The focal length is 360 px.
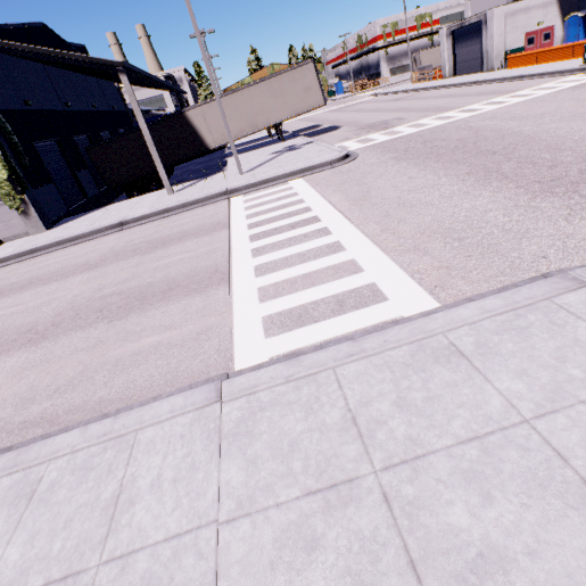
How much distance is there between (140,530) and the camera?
2.95 meters

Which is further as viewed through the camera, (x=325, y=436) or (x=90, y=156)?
(x=90, y=156)

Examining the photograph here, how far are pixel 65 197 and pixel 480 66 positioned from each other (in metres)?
37.6

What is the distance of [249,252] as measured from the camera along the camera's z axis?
27.5ft

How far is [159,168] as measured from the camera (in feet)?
52.4

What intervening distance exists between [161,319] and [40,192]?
14883mm

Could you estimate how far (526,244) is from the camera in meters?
5.63

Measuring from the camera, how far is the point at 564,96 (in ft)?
49.5

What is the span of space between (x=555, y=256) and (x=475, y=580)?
4566mm

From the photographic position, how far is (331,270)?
655 centimetres

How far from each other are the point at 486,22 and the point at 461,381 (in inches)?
1589

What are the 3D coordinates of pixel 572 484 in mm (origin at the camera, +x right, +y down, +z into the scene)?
(1831, 1241, 2450)

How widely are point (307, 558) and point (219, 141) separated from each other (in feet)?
79.6

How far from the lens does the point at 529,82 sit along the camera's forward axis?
21550mm

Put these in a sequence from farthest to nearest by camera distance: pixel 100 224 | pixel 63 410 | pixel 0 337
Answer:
pixel 100 224, pixel 0 337, pixel 63 410

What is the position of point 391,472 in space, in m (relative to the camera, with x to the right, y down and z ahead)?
(0.75, 1.35, 2.83)

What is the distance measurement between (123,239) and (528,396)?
12511 millimetres

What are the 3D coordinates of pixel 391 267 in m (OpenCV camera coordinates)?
(1.66, -0.44, 6.06)

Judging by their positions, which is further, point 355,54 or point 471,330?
point 355,54

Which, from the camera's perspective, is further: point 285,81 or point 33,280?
point 285,81

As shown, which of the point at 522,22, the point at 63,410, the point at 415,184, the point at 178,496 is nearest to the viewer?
the point at 178,496

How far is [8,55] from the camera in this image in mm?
17064

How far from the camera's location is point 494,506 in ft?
8.07
